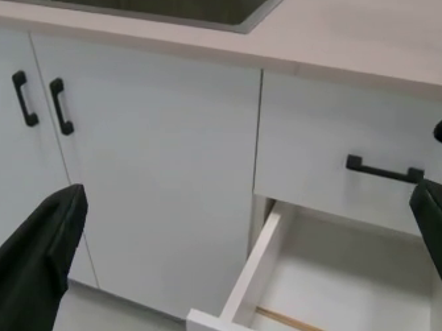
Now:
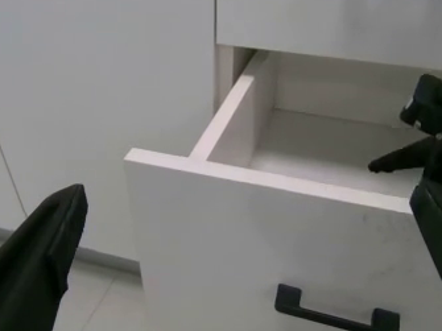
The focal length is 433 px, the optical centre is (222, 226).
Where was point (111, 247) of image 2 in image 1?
[161, 306]
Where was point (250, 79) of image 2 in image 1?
[277, 217]
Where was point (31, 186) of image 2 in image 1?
[102, 258]
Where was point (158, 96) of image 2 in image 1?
[209, 219]
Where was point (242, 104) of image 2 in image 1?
[270, 242]
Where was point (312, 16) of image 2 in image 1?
[324, 190]
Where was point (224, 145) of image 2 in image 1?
[256, 278]
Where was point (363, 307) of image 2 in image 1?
out of view
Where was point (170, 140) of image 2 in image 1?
[215, 246]
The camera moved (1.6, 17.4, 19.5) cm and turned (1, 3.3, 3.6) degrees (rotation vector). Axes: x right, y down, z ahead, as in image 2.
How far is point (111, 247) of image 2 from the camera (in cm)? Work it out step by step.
In image 1: (161, 306)
Lens distortion: small
Corrected for the turn = (161, 306) rotated by (-1, -3.3, -3.6) degrees = (141, 319)
Parallax in y = 319 - 247 = 72 px
Pixels from centre = 319 - 226 = 93 px
Depth = (focal length * move down - pixels from centre * move ahead) / parallax = (433 * 17.4 - 93 * 19.5) / 72 = (7534.2 - 1813.5) / 72 = 5720.7 / 72 = 79.5 cm
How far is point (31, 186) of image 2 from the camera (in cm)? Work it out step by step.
In image 1: (102, 258)
Lens distortion: small
Corrected for the turn = (102, 258) rotated by (-1, -3.3, -3.6) degrees = (77, 275)
Parallax in y = 275 - 186 = 89 px
Pixels from centre = 275 - 226 = 49 px
Depth = (focal length * move down - pixels from centre * move ahead) / parallax = (433 * 17.4 - 49 * 19.5) / 89 = (7534.2 - 955.5) / 89 = 6578.7 / 89 = 73.9 cm
